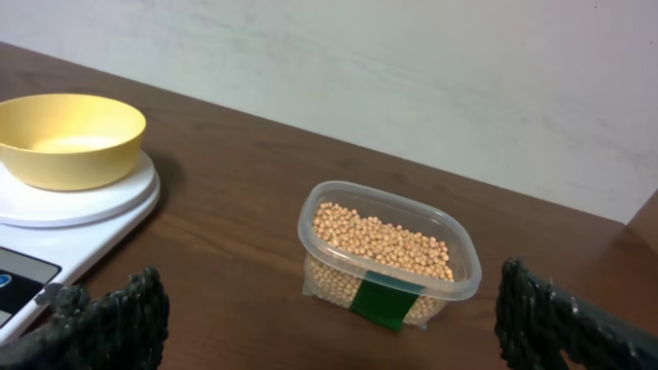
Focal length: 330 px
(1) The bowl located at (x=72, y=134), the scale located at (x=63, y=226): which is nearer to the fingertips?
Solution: the scale
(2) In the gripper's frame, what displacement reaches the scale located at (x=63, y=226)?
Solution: left 21.2 cm, down 7.0 cm, forward 15.3 cm
